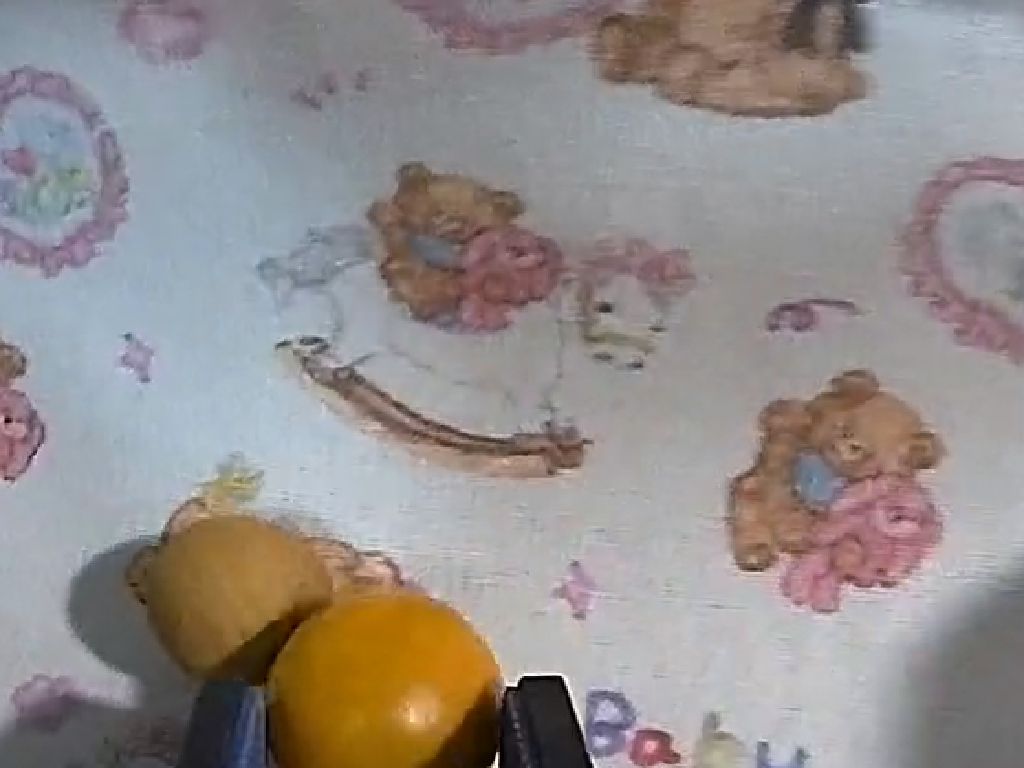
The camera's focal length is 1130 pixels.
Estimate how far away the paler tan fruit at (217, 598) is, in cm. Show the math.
Actual size ≈ 2.2 cm
Opposite edges: (168, 656), (279, 527)
Size in the image = √((279 − 168)² + (656 − 527)²) = 170 px
Distance from the camera = focal length × actual size ÷ size in the image = 1130 × 2.2 ÷ 170 = 14.6 cm
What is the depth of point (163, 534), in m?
0.164
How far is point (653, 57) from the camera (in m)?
0.110
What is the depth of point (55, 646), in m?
0.159
